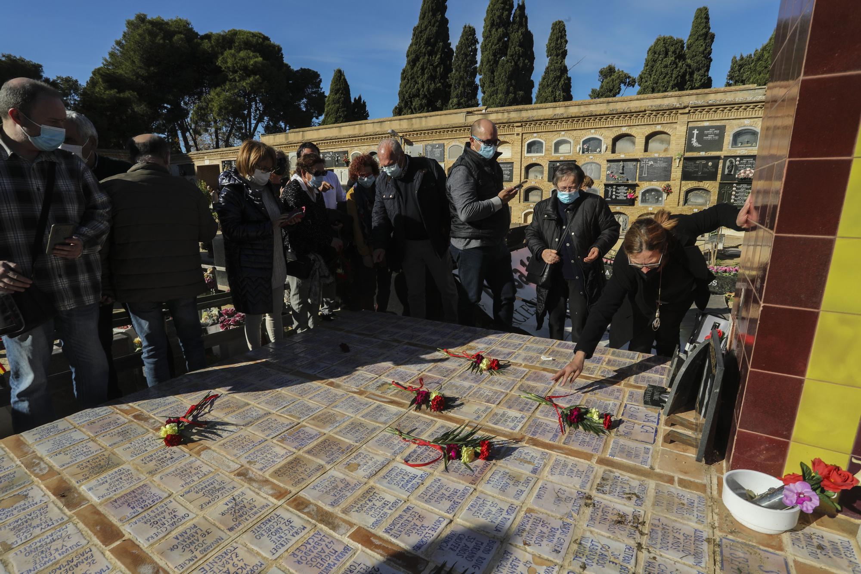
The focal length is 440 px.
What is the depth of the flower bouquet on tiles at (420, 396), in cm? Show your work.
Edges: (393, 381), (443, 411)
True size ~ 28.9 cm
Size in the image = sqrt((443 - 393)**2 + (411 - 381)**2) = 58 px
Distance from the camera = focal length * true size / size in the image = 440 * 28.9 / 58 = 219.2 cm
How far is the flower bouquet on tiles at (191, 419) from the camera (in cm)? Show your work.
Edges: (161, 438), (220, 395)
True size ~ 32.5 cm
Size in the image = sqrt((220 - 161)**2 + (438 - 395)**2) = 73 px
Distance from the camera = focal length * true size / size in the image = 440 * 32.5 / 73 = 195.9 cm
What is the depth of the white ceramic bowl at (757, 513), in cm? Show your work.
Edges: (726, 507), (799, 507)
True size ~ 22.3 cm
Size in the image = 799 - 726 = 73 px
Distance from the camera = focal length * true size / size in the image = 440 * 22.3 / 73 = 134.4 cm
